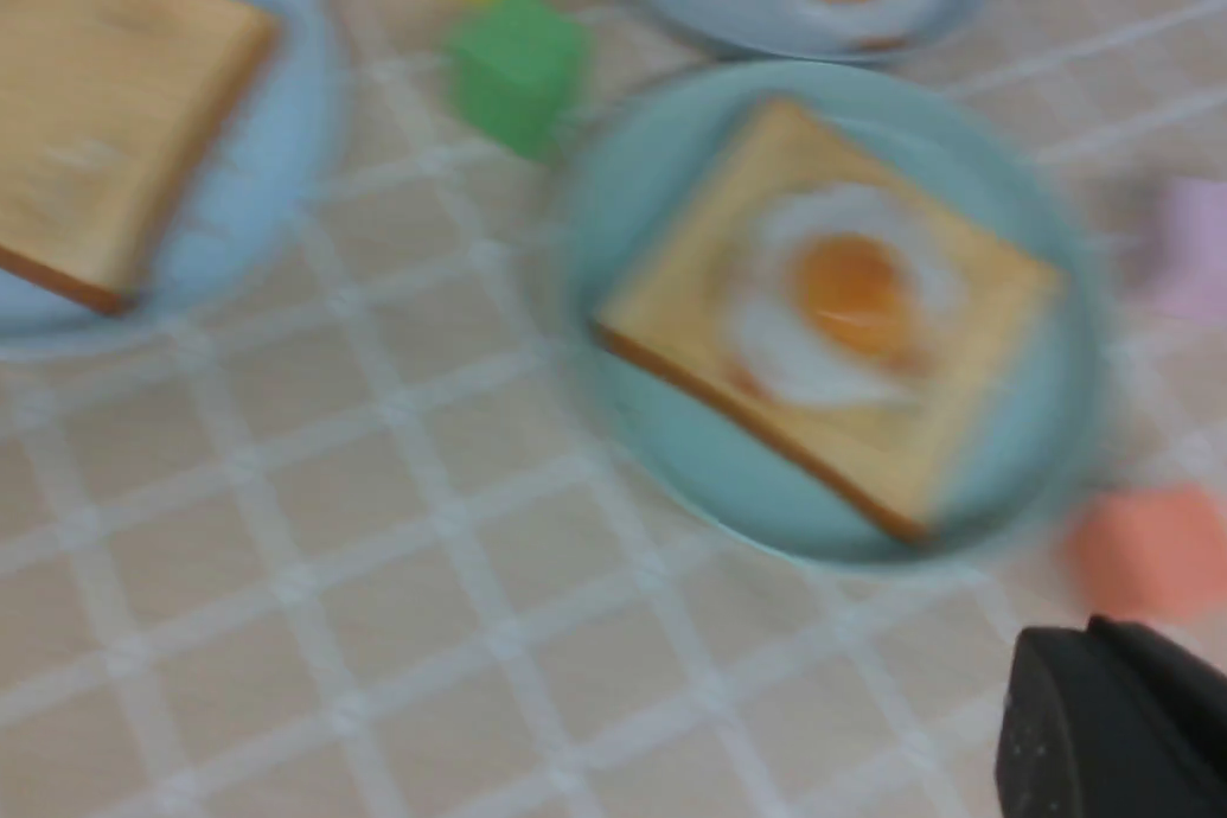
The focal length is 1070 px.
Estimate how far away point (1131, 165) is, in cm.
42.5
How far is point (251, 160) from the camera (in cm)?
36.0
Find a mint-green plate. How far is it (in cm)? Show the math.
Location: (638, 173)
Edge pixels: (564, 315), (1105, 315)
Apparent size = 1105 - 564 = 541 px
True size ≈ 18.7 cm
Depth = focal length × true size / apparent size = 1070 × 18.7 / 541 = 37.0 cm
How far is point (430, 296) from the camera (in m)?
0.354
